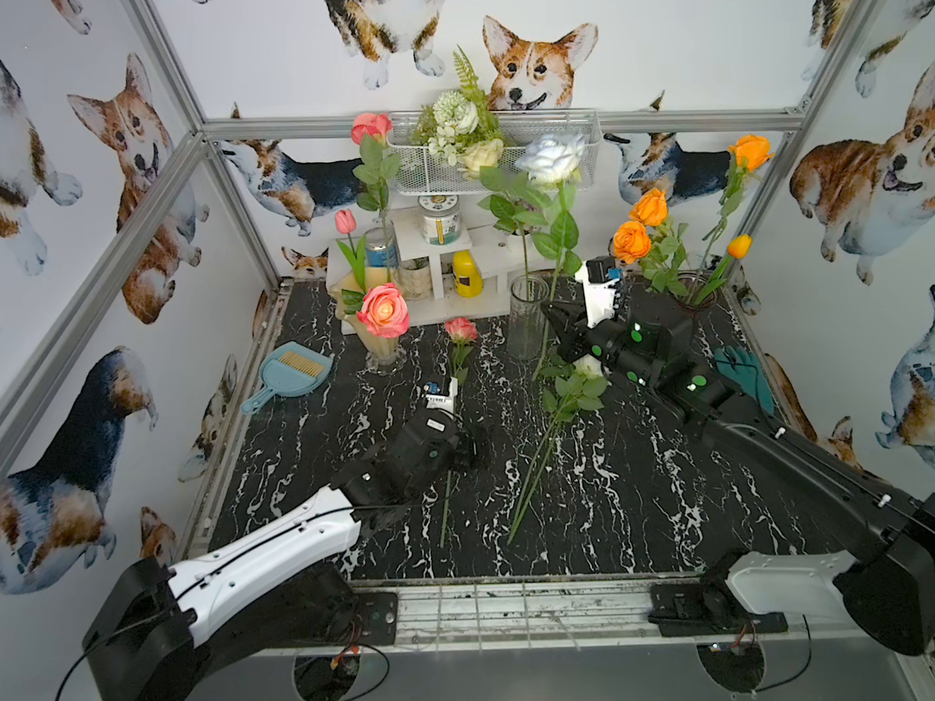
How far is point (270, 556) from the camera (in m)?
0.476
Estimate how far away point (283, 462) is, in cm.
93.1
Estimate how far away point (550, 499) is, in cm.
87.6
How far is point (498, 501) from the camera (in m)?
0.875
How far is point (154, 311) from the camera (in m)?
0.811
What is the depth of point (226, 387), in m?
1.051
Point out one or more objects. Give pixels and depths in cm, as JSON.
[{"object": "teal dustpan with brush", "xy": [294, 368], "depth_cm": 105.1}]
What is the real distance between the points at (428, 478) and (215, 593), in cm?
26.6
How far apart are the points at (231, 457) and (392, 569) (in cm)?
40.9
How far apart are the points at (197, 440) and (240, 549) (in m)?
0.567
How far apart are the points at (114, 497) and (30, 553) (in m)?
0.126
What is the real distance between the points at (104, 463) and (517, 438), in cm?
67.4
